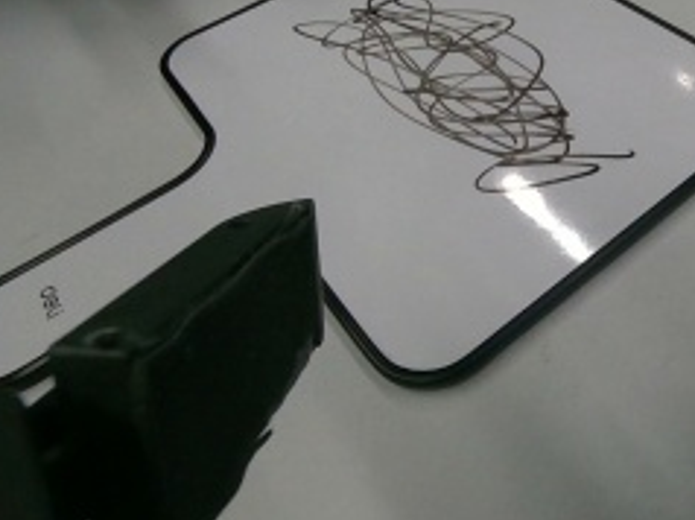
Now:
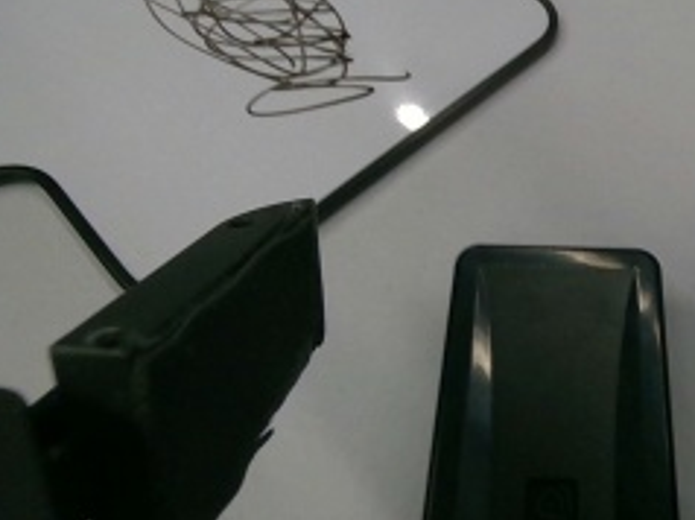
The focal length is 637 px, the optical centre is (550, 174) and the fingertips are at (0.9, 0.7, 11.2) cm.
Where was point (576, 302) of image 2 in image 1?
out of view
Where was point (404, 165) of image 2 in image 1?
[638, 246]
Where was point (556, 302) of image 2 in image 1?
out of view
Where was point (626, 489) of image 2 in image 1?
out of view
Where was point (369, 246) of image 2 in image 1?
[611, 332]
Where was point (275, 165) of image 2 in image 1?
[508, 241]
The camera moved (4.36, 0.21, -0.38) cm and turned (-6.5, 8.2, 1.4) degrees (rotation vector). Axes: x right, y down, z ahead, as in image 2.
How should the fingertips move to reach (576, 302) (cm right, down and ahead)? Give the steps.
Match in image 1: out of view, so can't triangulate
Estimated depth ~ 14.5 cm
Right of the camera = (x - centre x) * depth / focal length = (576 - 550) * 14.5 / 637 = 0.6 cm
Down from the camera = (y - centre y) * depth / focal length = (302 - 174) * 14.5 / 637 = 2.9 cm
Offset = (right, down, depth) - fingertips = (0.6, 2.9, 14.5) - (0.9, 0.7, 11.2) = (-0.3, 2.2, 3.3) cm
Would closing now pinch that exact spot? no
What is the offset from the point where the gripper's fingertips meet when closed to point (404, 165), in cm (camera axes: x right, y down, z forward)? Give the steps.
Match in image 1: (638, 246)
Lens distortion: small
Corrected for the turn = (638, 246) rotated by (6.5, -8.2, -1.4) degrees = (547, 172)
Parallax in x = 547 - 404 = 143 px
Pixels from centre = 547 - 550 = -3 px
Depth = (focal length * move right - pixels from centre * move ahead) / parallax = (637 * 4.36 - (-3) * (-0.38)) / 143 = (2777.32 - 1.14) / 143 = 2776.18 / 143 = 19.4 cm
Right of the camera = (x - centre x) * depth / focal length = (404 - 550) * 19.4 / 637 = -4.4 cm
Down from the camera = (y - centre y) * depth / focal length = (165 - 174) * 19.4 / 637 = -0.3 cm
Offset = (right, down, depth) - fingertips = (-4.4, -0.3, 19.4) - (0.9, 0.7, 11.2) = (-5.3, -1.0, 8.2) cm
Would closing now pinch that exact spot? no
